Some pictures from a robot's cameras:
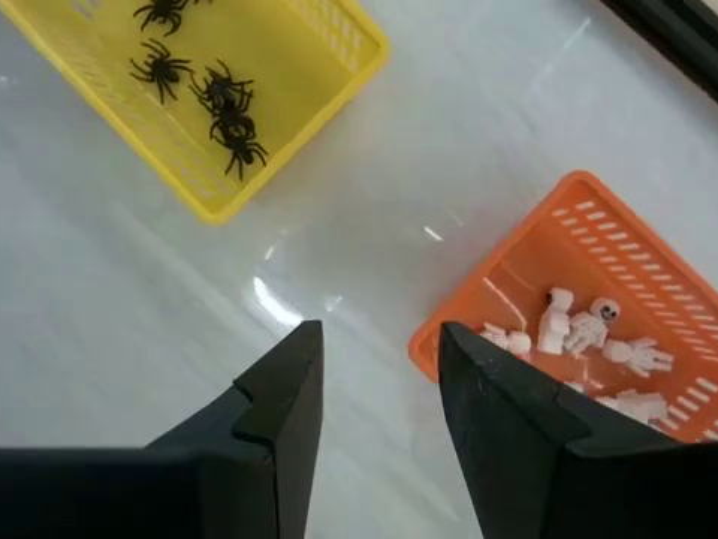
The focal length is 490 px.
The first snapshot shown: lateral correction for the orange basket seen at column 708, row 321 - Right.
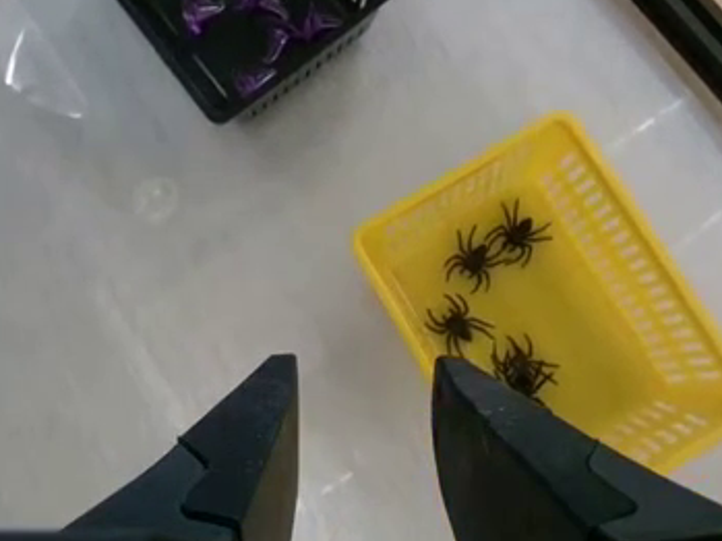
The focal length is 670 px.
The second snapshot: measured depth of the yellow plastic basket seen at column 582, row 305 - 33.1 cm.
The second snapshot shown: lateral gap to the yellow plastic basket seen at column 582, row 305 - 12.2 cm to the right.
